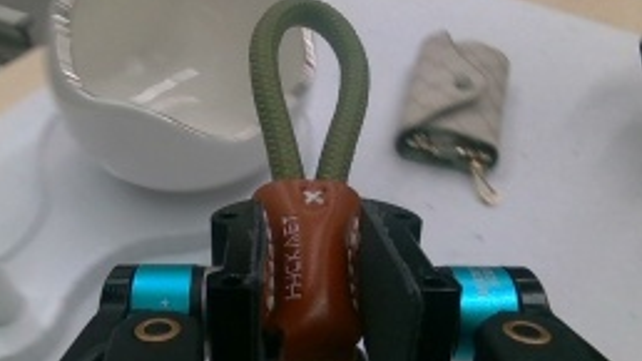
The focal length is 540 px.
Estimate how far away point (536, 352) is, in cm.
6.9
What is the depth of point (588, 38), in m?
0.423
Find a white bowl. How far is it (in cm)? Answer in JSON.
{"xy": [160, 11], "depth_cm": 31.1}
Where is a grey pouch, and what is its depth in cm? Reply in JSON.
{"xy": [456, 95], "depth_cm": 32.7}
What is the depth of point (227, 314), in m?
0.079
